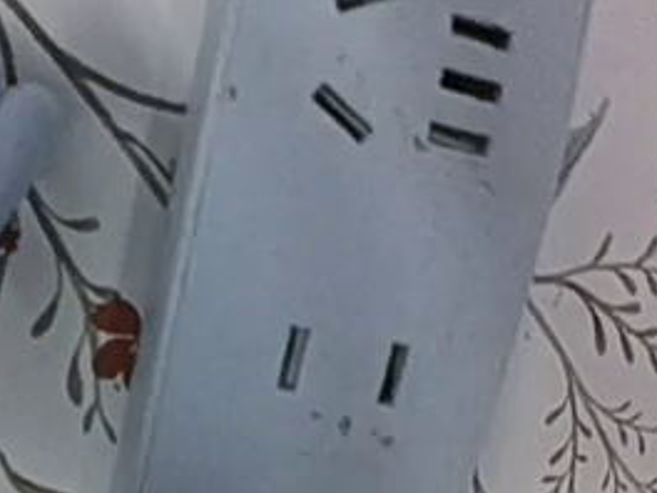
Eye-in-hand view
What's the camera depth reading for the point at x=312, y=18, in meters? Roughly is fine. Answer in a sentence. In this image, the depth of the point at x=312, y=18 is roughly 0.09 m.
Say how far the point at x=399, y=469 is from the point at x=464, y=75. Measure in meters. Roughly is fine. Answer in a sentence. The straight-line distance between the point at x=399, y=469 and the point at x=464, y=75 is 0.05 m.
Kindly provide the distance between the point at x=546, y=115 and the point at x=312, y=18. Measure in meters. Roughly is fine. Answer in a sentence. The point at x=546, y=115 and the point at x=312, y=18 sit about 0.03 m from each other.
Determine the distance from the point at x=28, y=23 to the point at x=523, y=70. Measure in meters. Roughly is fine. Answer in a sentence. distance from the point at x=28, y=23 to the point at x=523, y=70 is roughly 0.06 m
From the camera's point of view, is the point at x=399, y=469 more than 0.2 m away? Write 1 for yes and 0 for no. 0
Let me know the depth of the point at x=546, y=115. Measure in meters. Roughly is fine. Answer in a sentence. Along the camera's viewing axis, the point at x=546, y=115 is 0.10 m out.
So how far away from us is the point at x=279, y=312 in this picture, in meters? Roughly is fine. Answer in a sentence. The photo places the point at x=279, y=312 at a depth of 0.09 m.
